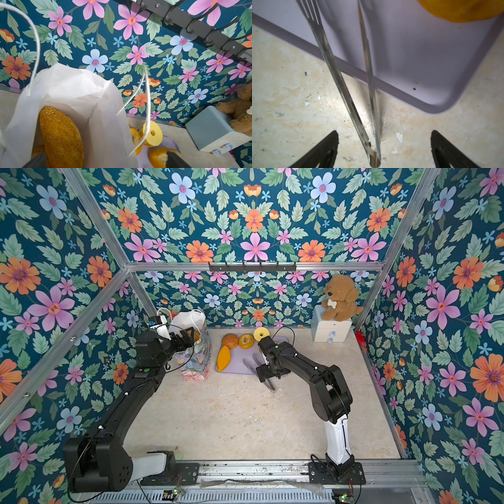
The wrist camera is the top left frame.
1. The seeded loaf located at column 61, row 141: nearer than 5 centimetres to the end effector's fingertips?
No.
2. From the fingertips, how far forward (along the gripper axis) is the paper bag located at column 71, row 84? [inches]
5.3 inches.
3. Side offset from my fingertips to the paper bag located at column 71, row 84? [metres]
Left: 0.066 metres.
